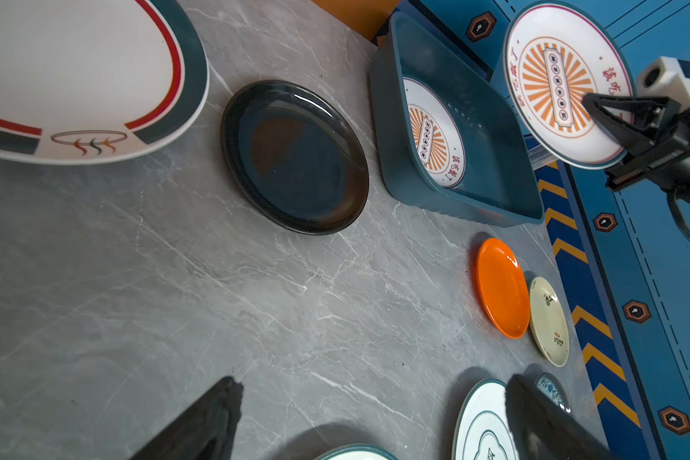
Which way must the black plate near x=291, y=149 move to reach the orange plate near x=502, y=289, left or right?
Right.

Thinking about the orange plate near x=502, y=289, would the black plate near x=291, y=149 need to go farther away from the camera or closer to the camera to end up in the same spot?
Farther.

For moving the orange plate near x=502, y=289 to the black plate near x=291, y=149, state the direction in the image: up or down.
Up.

